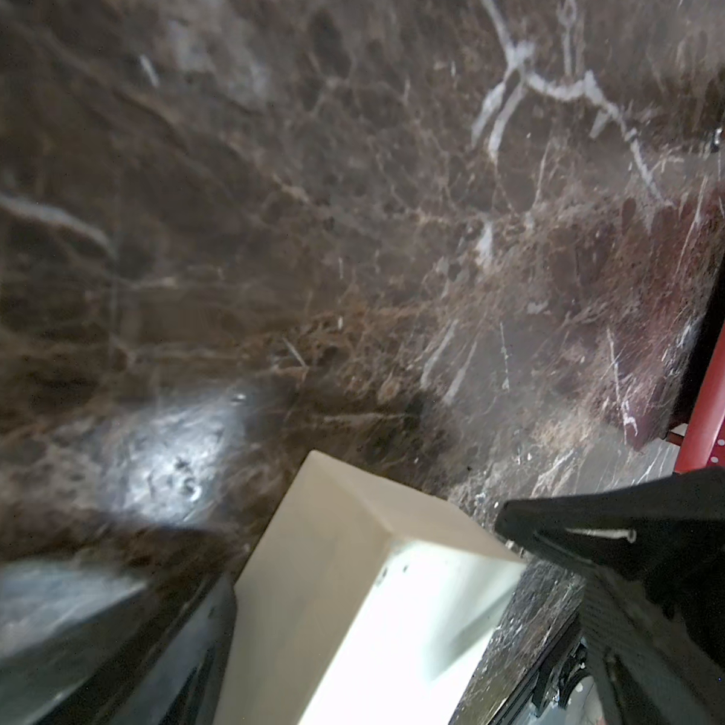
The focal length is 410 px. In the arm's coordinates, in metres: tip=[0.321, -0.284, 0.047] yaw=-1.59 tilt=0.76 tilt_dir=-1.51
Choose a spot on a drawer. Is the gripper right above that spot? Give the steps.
Drawer: at (333, 541)
Where the gripper would land: (405, 592)
Offset right in the image: about -0.010 m
Offset up in the image: about 0.013 m
Image right, in the arm's axes = (cos(yaw), sin(yaw)) = (cos(-1.59), sin(-1.59)) = (-0.019, -1.000)
Image up, in the arm's axes = (-sin(yaw), cos(yaw)) = (1.000, -0.019)
Move = offset right * image right + offset up * image up = -0.010 * (-0.019, -1.000) + 0.013 * (1.000, -0.019) = (0.013, 0.010) m
Target = tip + move = (0.321, -0.284) + (0.013, 0.010) = (0.334, -0.274) m
Length of the move = sqrt(0.013^2 + 0.010^2) = 0.016 m
Lined up (within 0.02 m)? 0.016 < 0.02, so yes
